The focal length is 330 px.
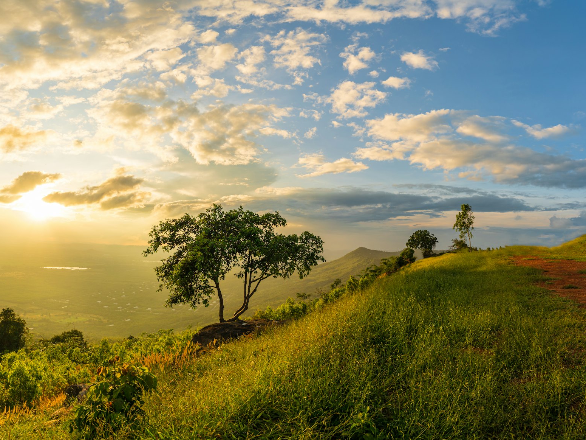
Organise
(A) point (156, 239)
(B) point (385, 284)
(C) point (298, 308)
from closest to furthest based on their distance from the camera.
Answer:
(B) point (385, 284), (C) point (298, 308), (A) point (156, 239)

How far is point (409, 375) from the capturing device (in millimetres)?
6153

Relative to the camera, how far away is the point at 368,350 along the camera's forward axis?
23.3 feet

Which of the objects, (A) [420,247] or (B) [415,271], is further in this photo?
(A) [420,247]

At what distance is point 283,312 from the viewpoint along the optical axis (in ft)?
70.5

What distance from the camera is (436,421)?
185 inches

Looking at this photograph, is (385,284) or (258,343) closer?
(258,343)

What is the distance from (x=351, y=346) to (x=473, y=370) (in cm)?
233

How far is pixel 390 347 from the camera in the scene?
24.0 ft

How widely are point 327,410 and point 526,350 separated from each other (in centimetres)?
492

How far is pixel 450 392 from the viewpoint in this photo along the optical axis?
5124 millimetres

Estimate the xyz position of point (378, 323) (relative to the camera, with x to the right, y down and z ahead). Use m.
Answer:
(2.21, 2.70, 8.44)

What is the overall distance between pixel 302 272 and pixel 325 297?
11.7 ft

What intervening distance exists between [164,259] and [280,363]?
19.3 metres

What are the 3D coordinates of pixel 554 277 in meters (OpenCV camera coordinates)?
(14.38, 3.23, 17.60)

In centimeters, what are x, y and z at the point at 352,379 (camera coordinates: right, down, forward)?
(104, 279, 569)

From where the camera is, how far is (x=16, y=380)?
1590 cm

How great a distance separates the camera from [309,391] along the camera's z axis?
5.24 meters

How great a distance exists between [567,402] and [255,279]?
68.2 feet

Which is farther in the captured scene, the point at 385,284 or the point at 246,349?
the point at 385,284

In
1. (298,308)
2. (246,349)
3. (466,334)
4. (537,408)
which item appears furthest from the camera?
(298,308)

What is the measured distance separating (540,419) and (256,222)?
20007 millimetres

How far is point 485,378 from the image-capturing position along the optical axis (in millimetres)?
5713
